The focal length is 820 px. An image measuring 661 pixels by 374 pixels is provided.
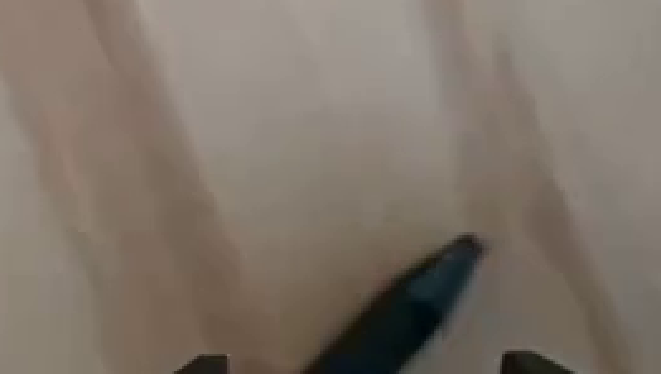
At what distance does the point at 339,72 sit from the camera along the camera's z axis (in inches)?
4.68

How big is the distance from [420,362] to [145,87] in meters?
0.06

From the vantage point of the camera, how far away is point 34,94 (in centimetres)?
12.0

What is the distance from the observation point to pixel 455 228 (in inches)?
4.66

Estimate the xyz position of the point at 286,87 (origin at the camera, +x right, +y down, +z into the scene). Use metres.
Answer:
(-0.007, -0.014, 0.119)

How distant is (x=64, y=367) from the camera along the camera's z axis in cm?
11.9

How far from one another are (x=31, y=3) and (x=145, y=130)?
2.5cm

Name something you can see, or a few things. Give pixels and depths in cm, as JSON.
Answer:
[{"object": "black pen", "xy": [412, 301], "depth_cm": 11.6}]

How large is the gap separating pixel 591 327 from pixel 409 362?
0.03 metres

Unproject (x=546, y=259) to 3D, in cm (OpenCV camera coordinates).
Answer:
(3.1, 1.0, 11.8)

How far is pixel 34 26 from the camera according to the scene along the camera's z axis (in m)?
0.12

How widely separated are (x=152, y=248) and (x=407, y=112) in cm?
4.2

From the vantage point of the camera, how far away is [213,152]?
11.9cm

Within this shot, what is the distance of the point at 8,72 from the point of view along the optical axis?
0.393 ft

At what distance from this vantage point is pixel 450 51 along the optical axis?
4.68 inches
